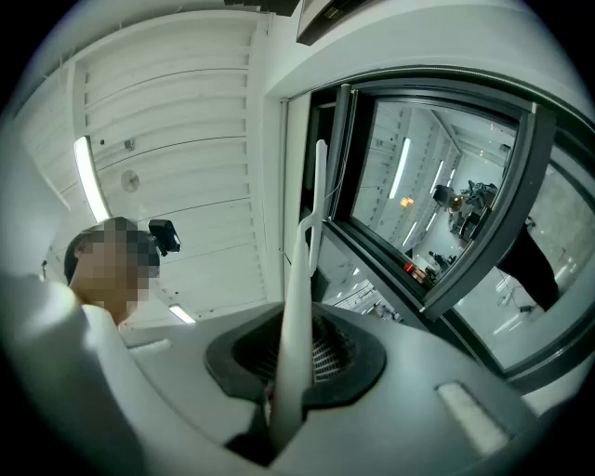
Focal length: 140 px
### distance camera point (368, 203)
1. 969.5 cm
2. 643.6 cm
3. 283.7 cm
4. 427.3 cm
3

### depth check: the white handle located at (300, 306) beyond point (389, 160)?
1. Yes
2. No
2

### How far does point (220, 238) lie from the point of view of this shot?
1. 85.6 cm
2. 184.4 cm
2

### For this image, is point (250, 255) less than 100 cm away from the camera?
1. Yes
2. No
2

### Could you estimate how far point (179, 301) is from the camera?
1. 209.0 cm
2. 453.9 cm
1

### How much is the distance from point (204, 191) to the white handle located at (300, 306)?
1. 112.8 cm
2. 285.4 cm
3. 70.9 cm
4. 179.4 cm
4

